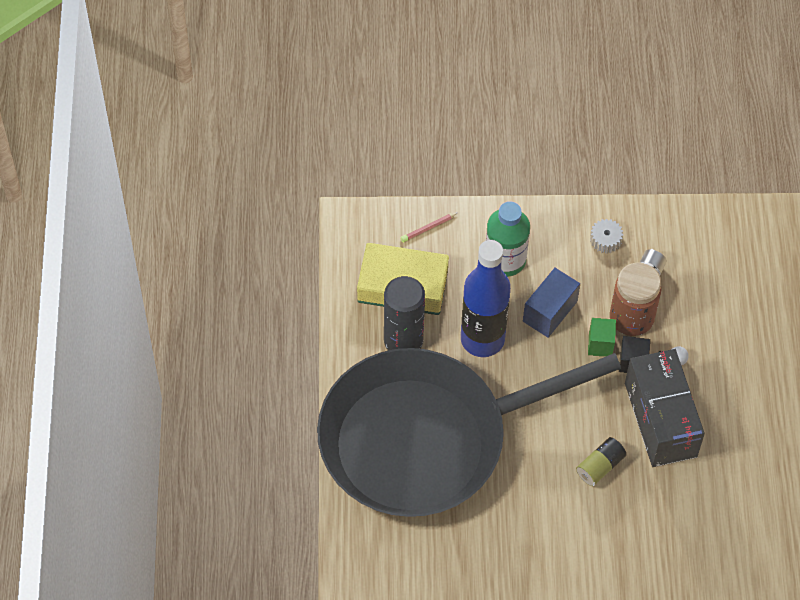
Estimate how far from the lens the jar at [636, 299] is. (Unit: m) Somewhere near 2.81 m.
How far apart are the jar at [636, 299] and the battery at [601, 461] in real space, point to point in m? 0.22 m or so.
Give the depth of point [108, 74] relative to the camera. (Unit: m) 3.87 m or so.
camera to the battery at [601, 461] distance pls
(Unit: m) The camera is 2.77 m from the battery at [601, 461].
